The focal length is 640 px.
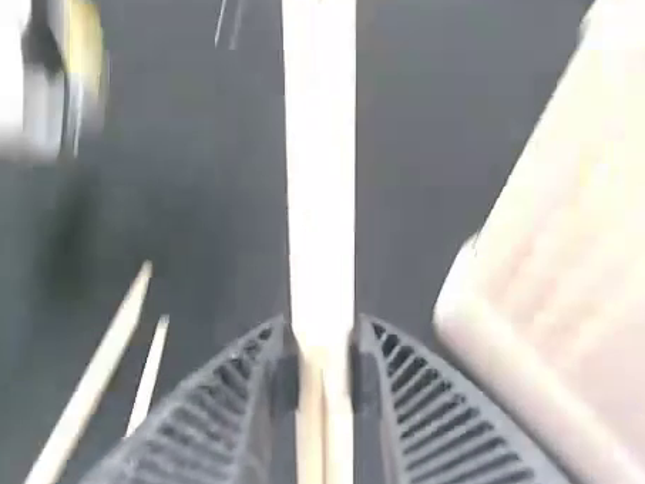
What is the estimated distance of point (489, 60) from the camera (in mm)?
384

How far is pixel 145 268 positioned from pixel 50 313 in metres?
0.043

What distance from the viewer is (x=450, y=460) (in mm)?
92

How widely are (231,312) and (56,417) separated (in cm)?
7.9

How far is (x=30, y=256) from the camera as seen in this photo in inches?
11.63

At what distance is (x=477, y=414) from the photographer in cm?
10.0

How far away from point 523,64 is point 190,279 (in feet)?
0.776

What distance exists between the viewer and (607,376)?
25.5cm

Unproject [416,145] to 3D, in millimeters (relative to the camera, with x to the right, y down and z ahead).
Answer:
(51, -52, 346)

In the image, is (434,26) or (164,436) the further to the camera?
(434,26)

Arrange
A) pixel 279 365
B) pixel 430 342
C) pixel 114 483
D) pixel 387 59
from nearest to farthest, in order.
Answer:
1. pixel 114 483
2. pixel 279 365
3. pixel 430 342
4. pixel 387 59

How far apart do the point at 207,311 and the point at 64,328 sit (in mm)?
58

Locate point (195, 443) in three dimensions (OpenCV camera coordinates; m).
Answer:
(-0.018, 0.029, 0.095)

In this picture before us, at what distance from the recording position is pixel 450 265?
0.312 m

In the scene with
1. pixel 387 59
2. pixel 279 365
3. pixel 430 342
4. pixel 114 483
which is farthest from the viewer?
pixel 387 59

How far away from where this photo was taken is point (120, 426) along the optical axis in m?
0.263

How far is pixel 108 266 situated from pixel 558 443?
0.697 feet

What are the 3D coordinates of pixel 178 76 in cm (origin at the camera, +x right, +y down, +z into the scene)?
(-7.7, -8.9, 35.5)

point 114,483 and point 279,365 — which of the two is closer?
point 114,483

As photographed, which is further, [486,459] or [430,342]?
[430,342]

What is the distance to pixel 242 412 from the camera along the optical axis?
102mm

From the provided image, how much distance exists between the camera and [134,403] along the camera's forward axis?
0.877 feet

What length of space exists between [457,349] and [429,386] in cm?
19.0
